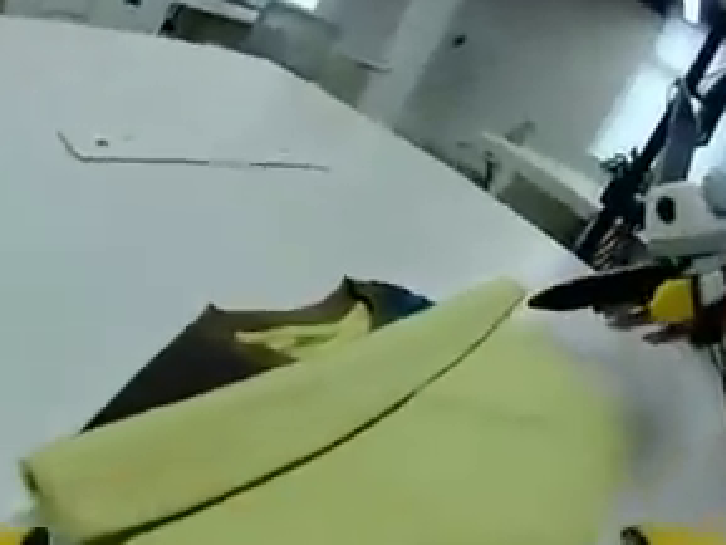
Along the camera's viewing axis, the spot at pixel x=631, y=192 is 96.6 cm out.
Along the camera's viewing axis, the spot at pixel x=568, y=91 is 465.1 cm out.
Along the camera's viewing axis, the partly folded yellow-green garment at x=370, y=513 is 20.3 cm out.
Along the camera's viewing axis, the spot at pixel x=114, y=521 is 13.7 cm out.
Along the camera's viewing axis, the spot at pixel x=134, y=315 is 24.2 cm out.
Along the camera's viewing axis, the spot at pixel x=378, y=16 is 428.3 cm out.
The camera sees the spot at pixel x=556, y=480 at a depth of 28.3 cm.
